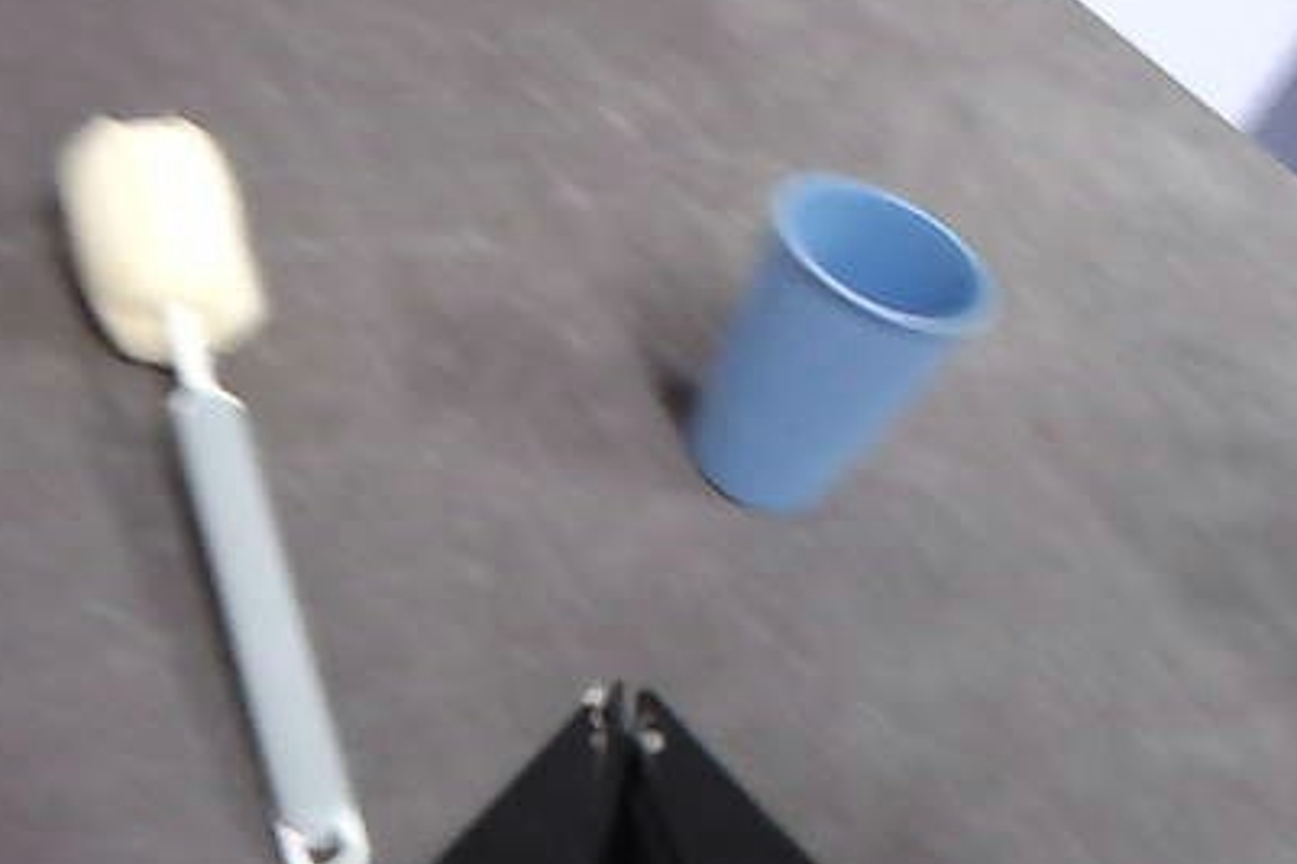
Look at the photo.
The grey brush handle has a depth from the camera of 37.6 centimeters.
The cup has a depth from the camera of 51.3 centimeters.
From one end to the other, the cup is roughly 12.5 centimeters.
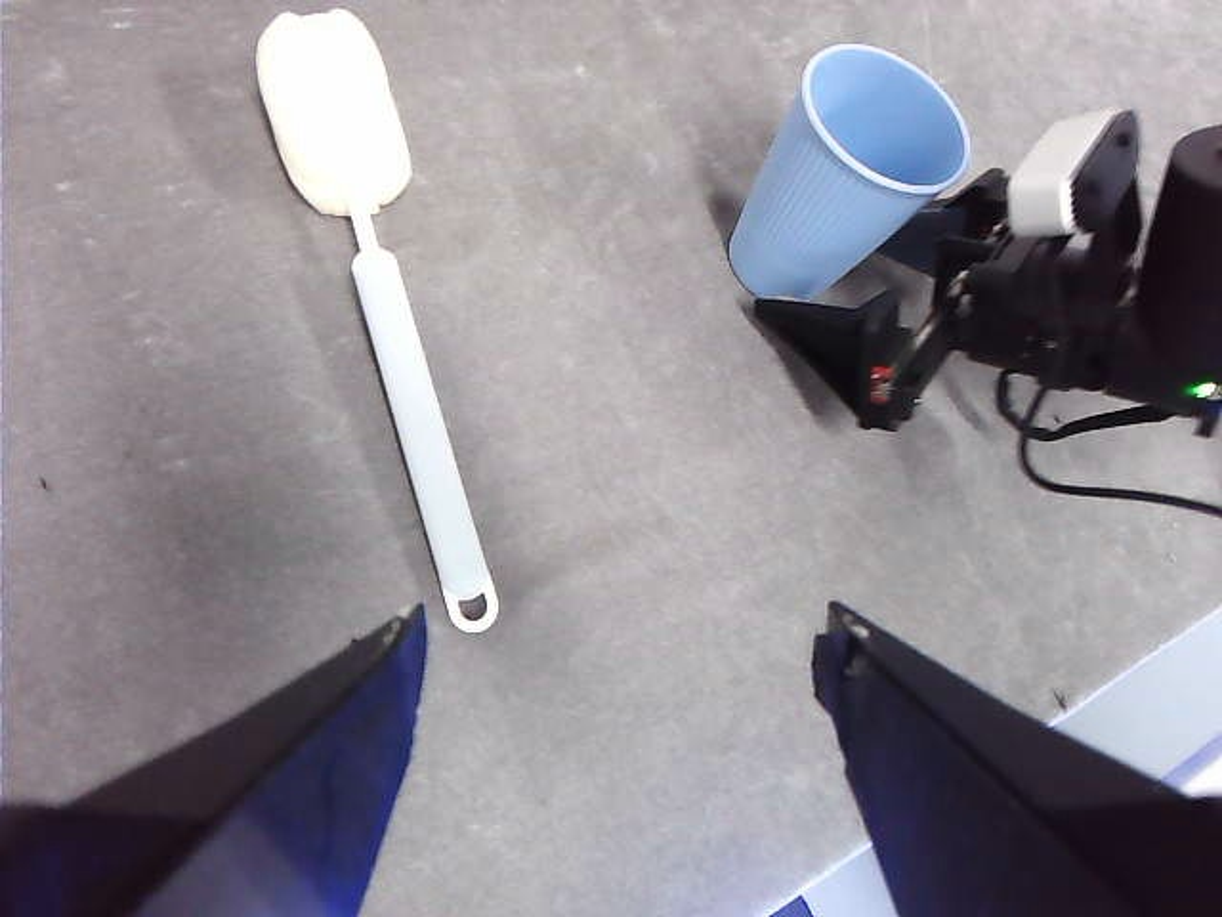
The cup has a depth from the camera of 43.5 centimeters.
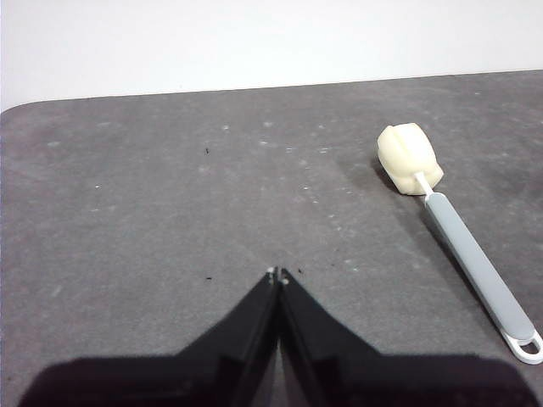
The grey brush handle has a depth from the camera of 25.0 centimeters.
